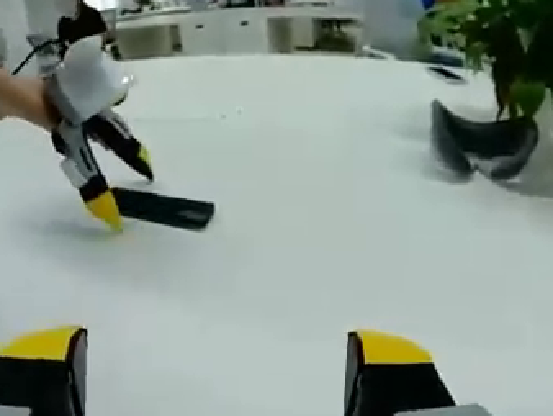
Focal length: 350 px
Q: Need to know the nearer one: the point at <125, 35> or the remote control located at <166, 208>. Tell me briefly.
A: The remote control located at <166, 208> is the nearer one.
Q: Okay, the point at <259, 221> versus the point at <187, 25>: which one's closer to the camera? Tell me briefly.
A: The point at <259, 221> is in front.
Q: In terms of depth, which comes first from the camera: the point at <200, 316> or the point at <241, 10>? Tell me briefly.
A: It's the point at <200, 316>.
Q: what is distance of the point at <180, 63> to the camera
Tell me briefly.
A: That's 40.0 inches.
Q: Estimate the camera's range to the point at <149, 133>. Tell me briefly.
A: Close to 22.8 inches.
